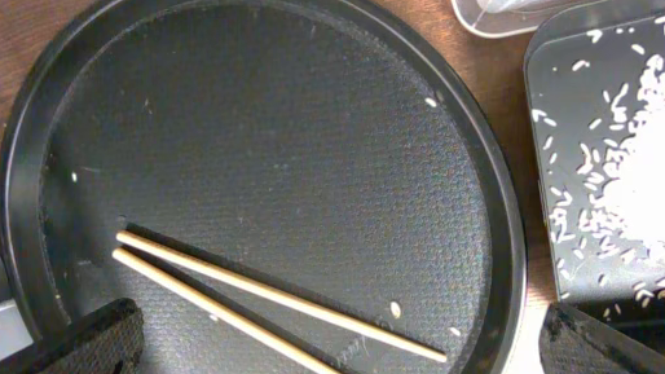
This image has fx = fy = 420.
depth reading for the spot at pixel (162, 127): 28.4cm
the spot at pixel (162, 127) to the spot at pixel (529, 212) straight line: 24.0cm
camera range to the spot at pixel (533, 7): 21.3cm
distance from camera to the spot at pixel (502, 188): 22.4cm
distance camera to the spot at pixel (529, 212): 24.1cm
